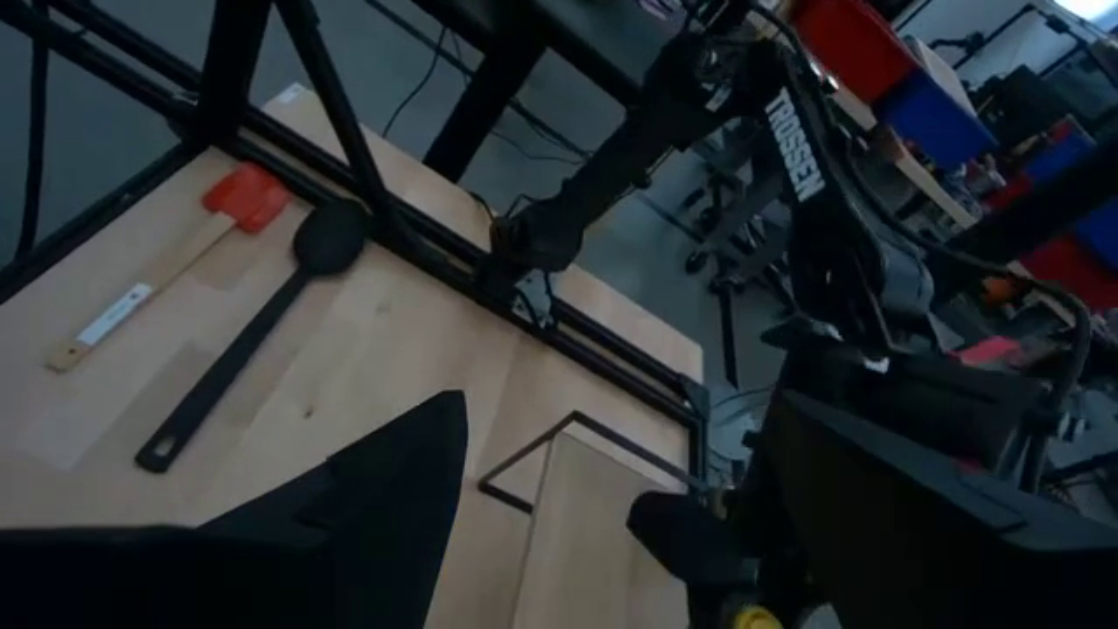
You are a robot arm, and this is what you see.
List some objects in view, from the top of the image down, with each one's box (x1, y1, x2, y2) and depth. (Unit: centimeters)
1. red plastic bin: [793, 0, 919, 105], 214.4 cm
2. black metal frame: [0, 0, 709, 475], 60.9 cm
3. black metal frame: [423, 28, 547, 182], 96.4 cm
4. blue plastic bin: [873, 68, 996, 169], 219.4 cm
5. wooden board: [0, 135, 702, 629], 61.3 cm
6. red spatula: [47, 164, 290, 372], 62.3 cm
7. black spoon: [135, 201, 369, 473], 63.1 cm
8. black metal frame: [477, 411, 709, 515], 60.5 cm
9. wooden board: [512, 433, 688, 629], 44.3 cm

